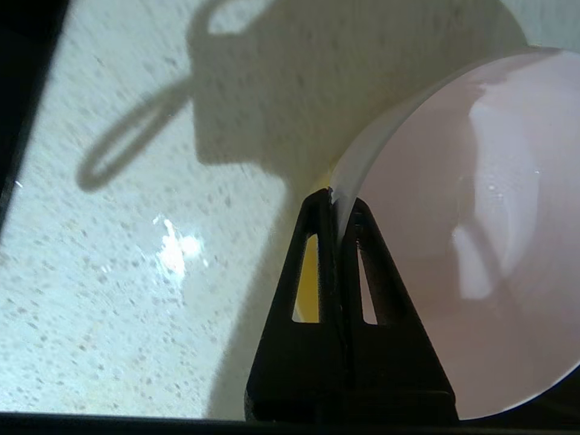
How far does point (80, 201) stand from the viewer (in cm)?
19.8

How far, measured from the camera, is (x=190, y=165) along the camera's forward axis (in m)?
0.204

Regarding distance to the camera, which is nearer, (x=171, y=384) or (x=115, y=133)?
(x=115, y=133)

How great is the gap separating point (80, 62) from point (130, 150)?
0.044 m

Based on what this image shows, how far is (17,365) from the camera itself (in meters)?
0.217

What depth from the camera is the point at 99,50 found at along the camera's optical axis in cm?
18.1

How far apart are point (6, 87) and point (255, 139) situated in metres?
0.114

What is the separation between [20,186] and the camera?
19.1 cm

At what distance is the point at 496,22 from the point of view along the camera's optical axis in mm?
214

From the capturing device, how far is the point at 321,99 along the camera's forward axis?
0.205 meters

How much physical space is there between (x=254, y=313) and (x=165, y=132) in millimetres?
115

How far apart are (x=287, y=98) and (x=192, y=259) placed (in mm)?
101

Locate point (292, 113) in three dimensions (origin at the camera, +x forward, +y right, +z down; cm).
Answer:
(20.4, 0.1, -5.4)

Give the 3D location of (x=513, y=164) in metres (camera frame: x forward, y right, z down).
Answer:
(0.176, 0.101, -0.024)

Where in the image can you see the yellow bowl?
(310, 284)

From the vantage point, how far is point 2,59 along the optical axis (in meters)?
0.173
